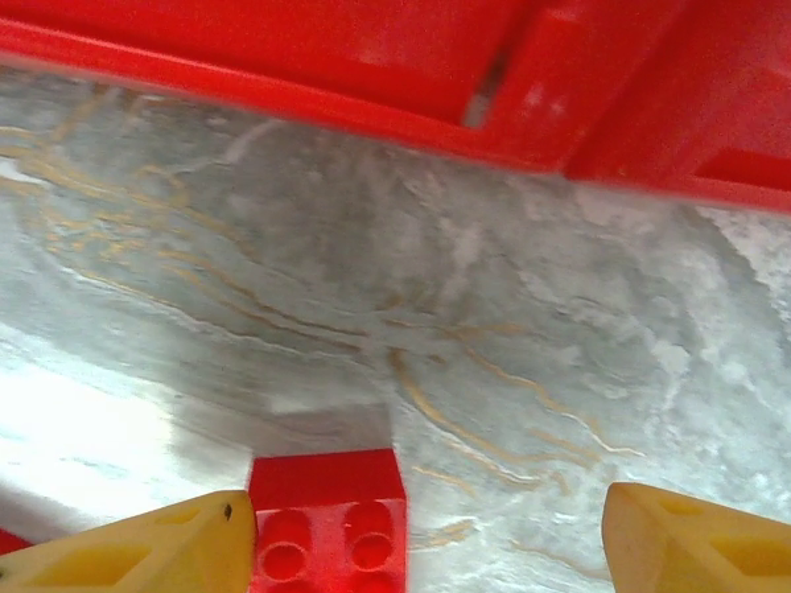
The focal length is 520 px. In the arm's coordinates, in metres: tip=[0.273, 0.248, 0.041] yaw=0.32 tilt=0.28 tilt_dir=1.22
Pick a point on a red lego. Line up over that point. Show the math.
Red lego: at (330, 509)
Where the gripper would land: (409, 447)
Gap right in the image: about -0.018 m
Gap up in the image: about -0.003 m
Image right, in the arm's axes = (cos(yaw), sin(yaw)) = (cos(0.32), sin(0.32)) = (0.949, 0.315)
Image up, in the arm's axes = (-sin(yaw), cos(yaw)) = (-0.315, 0.949)
Move = gap right * image right + gap up * image up = -0.018 * (0.949, 0.315) + (-0.003) * (-0.315, 0.949) = (-0.016, -0.009) m
Target = tip + move = (0.273, 0.248) + (-0.016, -0.009) = (0.257, 0.239) m
Distance to move = sqrt((-0.016)^2 + (-0.009)^2) = 0.018 m
Already lined up (within 0.02 m)? 0.018 < 0.02, so yes
